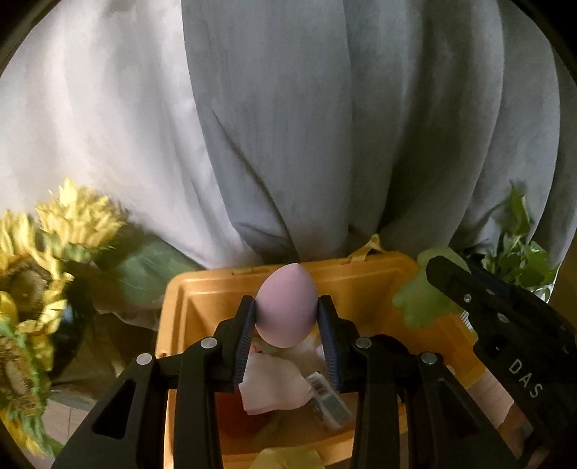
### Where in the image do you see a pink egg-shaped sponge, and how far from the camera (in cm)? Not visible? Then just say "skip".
(285, 307), 10.1 cm

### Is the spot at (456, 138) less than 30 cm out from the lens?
yes

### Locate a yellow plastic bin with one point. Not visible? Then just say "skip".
(202, 289)

